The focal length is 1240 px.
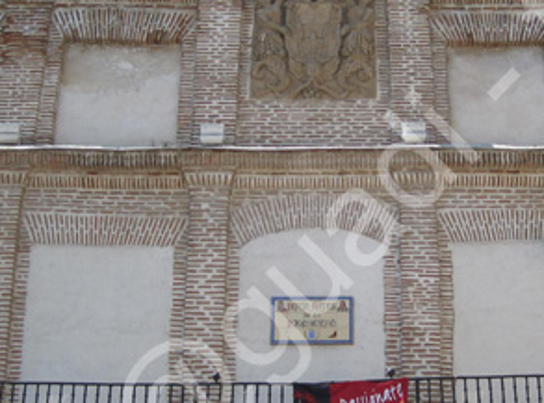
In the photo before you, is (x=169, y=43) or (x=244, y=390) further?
(x=169, y=43)

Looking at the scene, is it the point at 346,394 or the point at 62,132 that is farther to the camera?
the point at 62,132

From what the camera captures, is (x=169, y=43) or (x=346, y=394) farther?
(x=169, y=43)

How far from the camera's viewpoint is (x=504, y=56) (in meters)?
15.7

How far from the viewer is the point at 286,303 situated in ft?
46.5

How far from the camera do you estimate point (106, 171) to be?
15.0 meters

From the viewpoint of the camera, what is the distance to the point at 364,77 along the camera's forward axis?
15471 millimetres

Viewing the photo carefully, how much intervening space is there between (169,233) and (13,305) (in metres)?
1.93

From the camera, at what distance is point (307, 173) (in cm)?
1483

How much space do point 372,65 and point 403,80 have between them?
0.46 meters

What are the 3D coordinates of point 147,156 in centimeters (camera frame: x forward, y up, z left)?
(1492, 53, 146)

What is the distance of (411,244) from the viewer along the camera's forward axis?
14.3m

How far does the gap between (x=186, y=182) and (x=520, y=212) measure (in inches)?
157

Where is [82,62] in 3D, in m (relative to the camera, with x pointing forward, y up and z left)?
(16.01, 1.76, 2.38)

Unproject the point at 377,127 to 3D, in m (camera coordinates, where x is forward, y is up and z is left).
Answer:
(15.15, 0.91, -1.30)

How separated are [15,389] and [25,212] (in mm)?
2177

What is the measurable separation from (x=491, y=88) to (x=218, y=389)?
514cm

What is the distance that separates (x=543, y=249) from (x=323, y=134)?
119 inches

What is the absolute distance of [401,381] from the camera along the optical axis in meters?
12.7

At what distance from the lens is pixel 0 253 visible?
1460 cm

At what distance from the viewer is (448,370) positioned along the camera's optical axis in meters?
13.7
